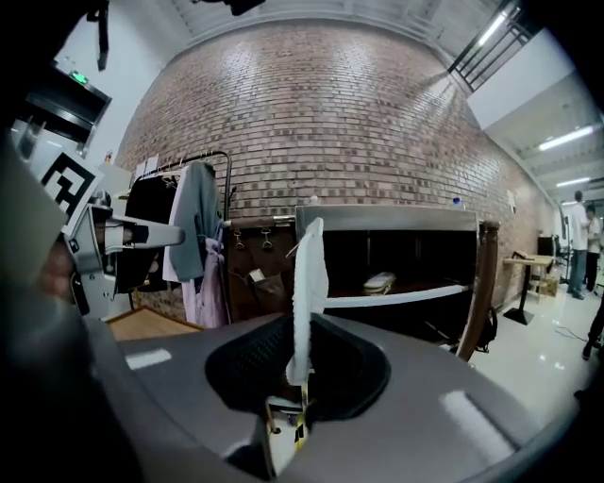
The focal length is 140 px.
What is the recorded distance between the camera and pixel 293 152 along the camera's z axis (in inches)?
35.07

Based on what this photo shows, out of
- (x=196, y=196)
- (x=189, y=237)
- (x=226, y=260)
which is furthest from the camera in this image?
(x=226, y=260)

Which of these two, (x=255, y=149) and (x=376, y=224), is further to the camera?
(x=255, y=149)

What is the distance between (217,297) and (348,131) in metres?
1.324

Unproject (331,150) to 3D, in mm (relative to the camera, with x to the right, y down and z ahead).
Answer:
(195, -628, 884)

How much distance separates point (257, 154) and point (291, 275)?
0.904 metres

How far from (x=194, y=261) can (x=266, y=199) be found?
1.918ft

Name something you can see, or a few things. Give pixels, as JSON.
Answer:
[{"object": "slipper", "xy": [309, 277]}]

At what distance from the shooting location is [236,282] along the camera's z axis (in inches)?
18.04

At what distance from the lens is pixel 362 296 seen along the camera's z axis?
45.0 centimetres

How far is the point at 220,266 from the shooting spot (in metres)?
0.605

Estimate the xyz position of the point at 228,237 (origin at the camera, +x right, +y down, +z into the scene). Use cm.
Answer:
(-28.0, -1.3, 49.8)

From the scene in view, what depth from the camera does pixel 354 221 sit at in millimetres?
400

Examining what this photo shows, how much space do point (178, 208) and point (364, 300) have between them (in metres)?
0.764

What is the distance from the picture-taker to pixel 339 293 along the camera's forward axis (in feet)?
1.621

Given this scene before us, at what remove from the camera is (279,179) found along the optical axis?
892 mm

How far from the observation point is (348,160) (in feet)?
2.886

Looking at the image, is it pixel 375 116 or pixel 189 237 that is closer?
pixel 189 237
